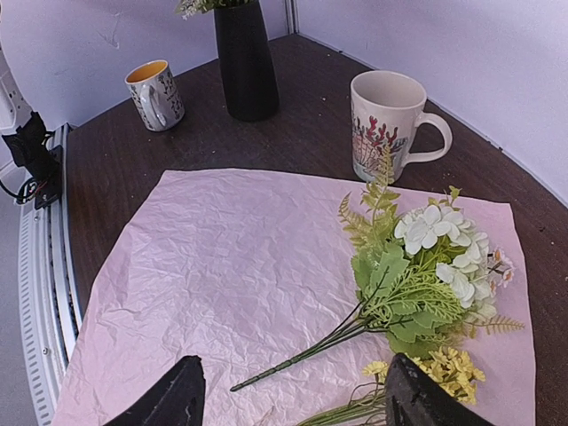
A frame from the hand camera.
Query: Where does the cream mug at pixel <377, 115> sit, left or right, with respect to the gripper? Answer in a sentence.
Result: To line up with the cream mug at pixel <377, 115>, the gripper must shift right.
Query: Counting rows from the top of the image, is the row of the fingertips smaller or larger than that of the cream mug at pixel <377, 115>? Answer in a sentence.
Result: The row number is larger for the fingertips.
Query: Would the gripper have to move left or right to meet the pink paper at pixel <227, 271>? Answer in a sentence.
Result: The pink paper at pixel <227, 271> lies to the gripper's left.
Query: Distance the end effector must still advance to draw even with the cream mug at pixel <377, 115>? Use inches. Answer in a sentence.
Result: The forward offset of the cream mug at pixel <377, 115> from the gripper's fingertips along the approach axis is 10.6in.
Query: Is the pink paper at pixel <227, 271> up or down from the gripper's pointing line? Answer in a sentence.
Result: For pointing at the pink paper at pixel <227, 271>, the required vertical shift in the gripper's own frame is down.
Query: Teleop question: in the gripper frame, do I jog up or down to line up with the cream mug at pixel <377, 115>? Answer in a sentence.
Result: For pointing at the cream mug at pixel <377, 115>, the required vertical shift in the gripper frame is up.
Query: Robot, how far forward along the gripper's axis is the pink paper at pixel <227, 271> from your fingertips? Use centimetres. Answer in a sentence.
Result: The fingertips would draw even with the pink paper at pixel <227, 271> after a forward move of 22.7cm.
